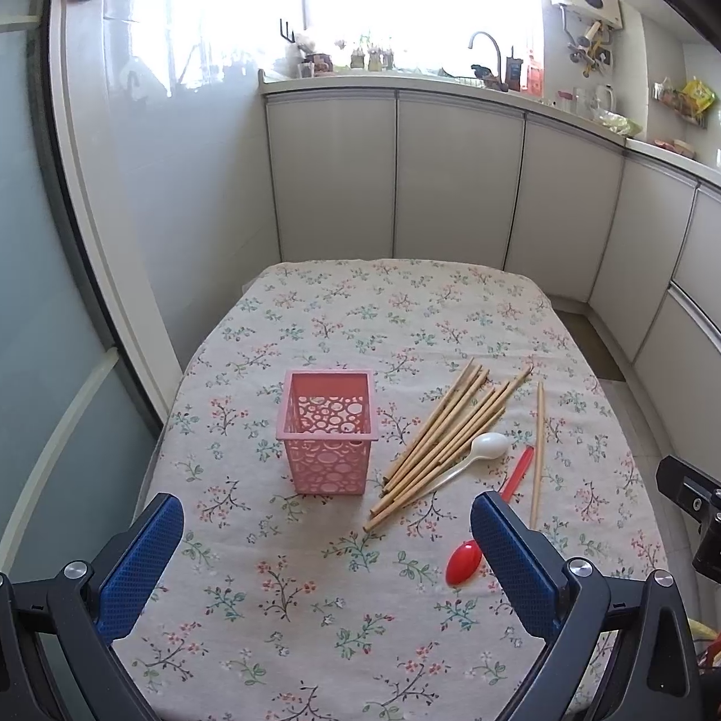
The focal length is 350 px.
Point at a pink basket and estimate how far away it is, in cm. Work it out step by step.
Pixel: (327, 420)
Opposite edges: (327, 493), (328, 370)
Apparent size = √((328 − 327)² + (493 − 370)²) = 123 px
True size ≈ 11.7 cm
Depth = focal length × true size ÷ apparent size = 350 × 11.7 ÷ 123 = 33.3 cm
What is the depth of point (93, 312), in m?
0.275
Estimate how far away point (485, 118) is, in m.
0.701
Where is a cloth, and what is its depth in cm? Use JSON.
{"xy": [284, 618], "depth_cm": 24.6}
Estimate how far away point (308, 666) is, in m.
0.215
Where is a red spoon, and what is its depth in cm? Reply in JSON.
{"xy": [465, 560], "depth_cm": 26.6}
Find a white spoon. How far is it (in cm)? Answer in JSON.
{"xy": [490, 446], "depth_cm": 34.4}
